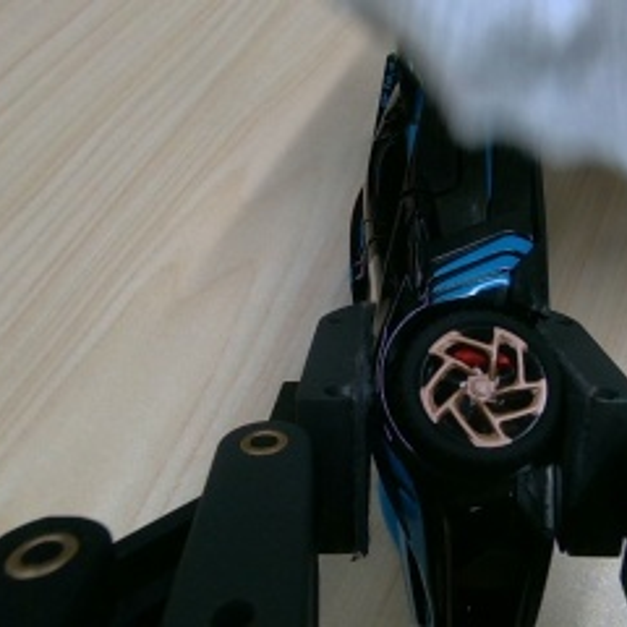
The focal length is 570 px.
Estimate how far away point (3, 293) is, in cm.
16.7
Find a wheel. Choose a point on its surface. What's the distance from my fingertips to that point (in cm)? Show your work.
Where the fingertips would meet: pixel (442, 351), depth ≈ 11.4 cm
Wheel: pixel (476, 411), depth ≈ 7.9 cm
Ahead = object depth - fingertip depth = 7.9 - 11.4 = -3.5 cm
Right of the fingertips ≈ 0.2 cm
Down from the fingertips ≈ 0.6 cm
Straight-line distance = sqrt(ahead^2 + right^2 + down^2) = sqrt((-3.5)^2 + 0.2^2 + 0.6^2) = 3.6 cm
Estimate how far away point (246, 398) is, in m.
0.15
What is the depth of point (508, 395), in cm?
7.9
